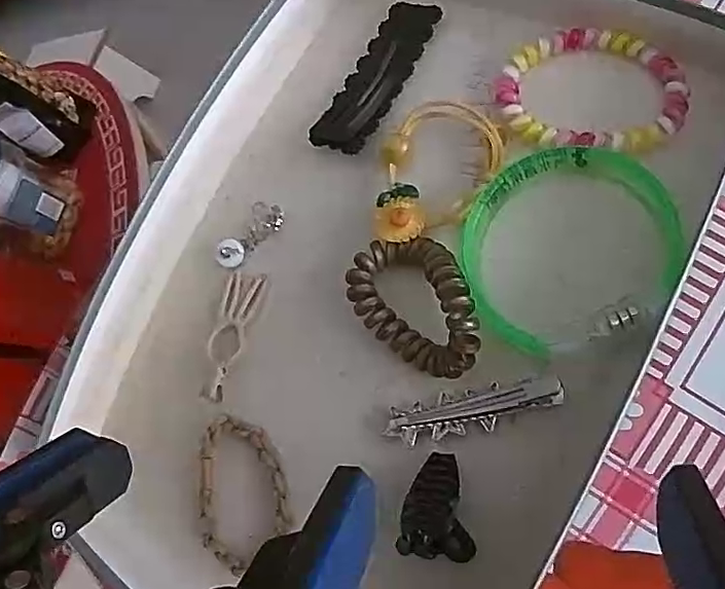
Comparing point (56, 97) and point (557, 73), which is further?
point (56, 97)

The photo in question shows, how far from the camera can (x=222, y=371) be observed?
258 millimetres

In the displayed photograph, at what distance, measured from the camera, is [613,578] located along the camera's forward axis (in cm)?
18.2

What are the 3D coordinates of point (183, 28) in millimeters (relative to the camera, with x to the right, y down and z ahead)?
(-400, -550, 1219)

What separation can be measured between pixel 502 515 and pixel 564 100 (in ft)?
0.52

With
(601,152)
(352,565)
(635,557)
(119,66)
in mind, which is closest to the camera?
(352,565)

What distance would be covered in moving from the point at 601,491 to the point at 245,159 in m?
0.21

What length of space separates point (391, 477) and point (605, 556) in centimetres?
7.9

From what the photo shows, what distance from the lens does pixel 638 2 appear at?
0.670 ft

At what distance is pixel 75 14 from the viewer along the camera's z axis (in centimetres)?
144.6

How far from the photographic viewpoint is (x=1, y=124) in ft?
1.99

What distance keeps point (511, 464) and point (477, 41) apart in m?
0.17

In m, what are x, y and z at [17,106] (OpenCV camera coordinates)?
(-0.388, -0.202, 0.600)

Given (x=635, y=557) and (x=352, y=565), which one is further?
(x=635, y=557)

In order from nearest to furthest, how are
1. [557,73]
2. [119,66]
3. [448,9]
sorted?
[557,73]
[448,9]
[119,66]

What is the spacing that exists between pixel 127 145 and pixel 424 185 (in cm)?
52.1

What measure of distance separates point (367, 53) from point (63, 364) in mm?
204

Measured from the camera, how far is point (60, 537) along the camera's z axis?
0.501 ft

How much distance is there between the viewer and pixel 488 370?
0.21 metres

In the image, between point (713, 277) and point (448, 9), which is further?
point (448, 9)

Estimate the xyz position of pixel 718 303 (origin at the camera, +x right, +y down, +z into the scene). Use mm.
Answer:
(120, 2, 191)

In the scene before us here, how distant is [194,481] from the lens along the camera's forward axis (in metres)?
0.26

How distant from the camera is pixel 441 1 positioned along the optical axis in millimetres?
267
